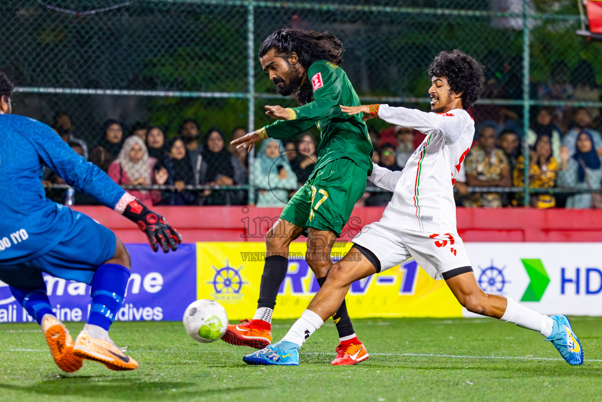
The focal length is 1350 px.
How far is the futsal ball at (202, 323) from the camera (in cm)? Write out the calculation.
Opposite edges: (182, 321), (228, 321)
Physical size ≈ 28.0 cm
Size in pixels = 228 − 182 = 46 px
Depth = focal length × physical size / size in pixels = 1350 × 28.0 / 46 = 821.7 cm
